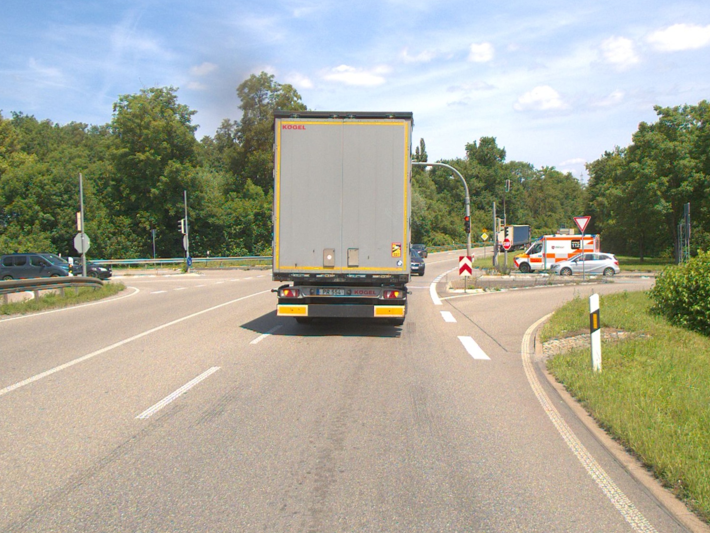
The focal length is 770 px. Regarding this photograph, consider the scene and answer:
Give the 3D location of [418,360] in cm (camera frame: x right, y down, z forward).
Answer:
(94, 133, 1140)

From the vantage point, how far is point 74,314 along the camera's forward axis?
19.2 meters

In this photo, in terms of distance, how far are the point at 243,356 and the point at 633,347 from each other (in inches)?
230

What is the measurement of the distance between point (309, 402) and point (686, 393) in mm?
3917

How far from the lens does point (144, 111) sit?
210 feet

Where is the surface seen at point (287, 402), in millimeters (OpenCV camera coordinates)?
(-710, 1370, 8184)

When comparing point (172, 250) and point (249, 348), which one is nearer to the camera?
point (249, 348)

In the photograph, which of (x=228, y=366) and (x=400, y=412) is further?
(x=228, y=366)

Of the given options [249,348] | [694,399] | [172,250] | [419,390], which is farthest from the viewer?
[172,250]

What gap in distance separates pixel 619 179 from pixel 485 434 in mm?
71072

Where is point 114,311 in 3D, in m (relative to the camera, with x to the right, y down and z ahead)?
(-6.23, 1.11, 20.19)

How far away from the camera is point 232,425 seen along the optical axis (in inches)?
276

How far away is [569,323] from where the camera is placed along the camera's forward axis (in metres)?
14.6

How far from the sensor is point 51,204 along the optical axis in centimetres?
7211

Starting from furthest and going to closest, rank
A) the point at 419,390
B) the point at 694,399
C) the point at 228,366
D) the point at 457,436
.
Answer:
the point at 228,366
the point at 419,390
the point at 694,399
the point at 457,436

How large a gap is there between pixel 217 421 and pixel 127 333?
7.89 m

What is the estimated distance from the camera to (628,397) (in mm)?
7996

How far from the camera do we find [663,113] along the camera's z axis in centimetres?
6141

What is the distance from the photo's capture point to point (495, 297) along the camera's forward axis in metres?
27.2

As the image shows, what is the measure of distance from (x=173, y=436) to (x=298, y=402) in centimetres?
174

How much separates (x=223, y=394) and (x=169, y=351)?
12.5ft

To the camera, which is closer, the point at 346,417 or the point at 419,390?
the point at 346,417

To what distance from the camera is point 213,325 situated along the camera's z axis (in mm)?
16251
